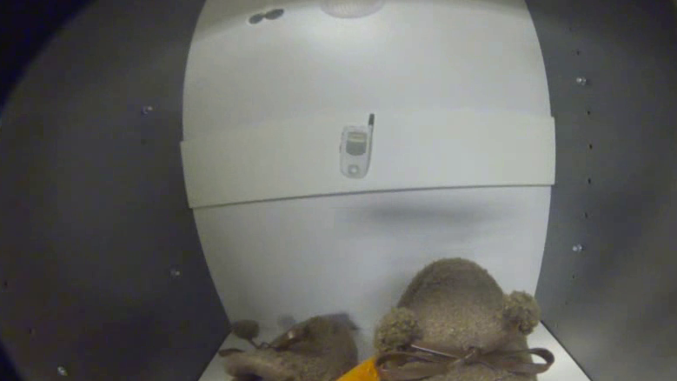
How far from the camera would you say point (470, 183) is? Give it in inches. 9
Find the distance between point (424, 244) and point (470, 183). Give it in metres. 0.07
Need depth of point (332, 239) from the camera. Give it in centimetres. 24
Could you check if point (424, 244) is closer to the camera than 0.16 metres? no
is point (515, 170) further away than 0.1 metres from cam yes
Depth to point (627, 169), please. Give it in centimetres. 11
